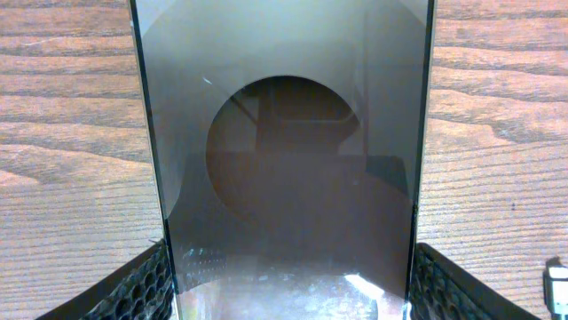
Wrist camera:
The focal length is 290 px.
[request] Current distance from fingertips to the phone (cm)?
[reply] 1.0 cm
